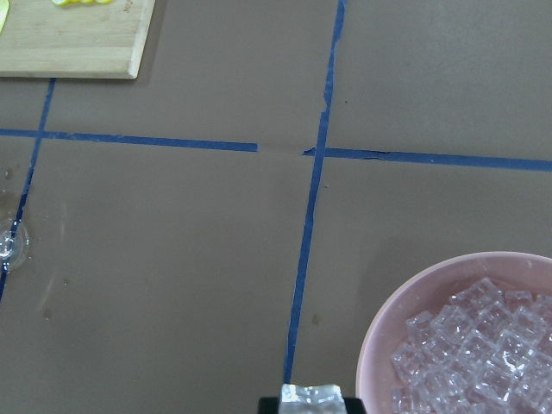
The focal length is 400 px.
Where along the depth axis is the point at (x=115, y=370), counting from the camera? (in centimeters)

45.4 cm

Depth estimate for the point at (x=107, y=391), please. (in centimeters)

45.2 cm

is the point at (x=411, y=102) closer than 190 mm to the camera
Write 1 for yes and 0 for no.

0

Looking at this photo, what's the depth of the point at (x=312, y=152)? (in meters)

0.436 m

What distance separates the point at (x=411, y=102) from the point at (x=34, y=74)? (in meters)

0.513 m

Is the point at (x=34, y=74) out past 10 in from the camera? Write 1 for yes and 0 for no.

1

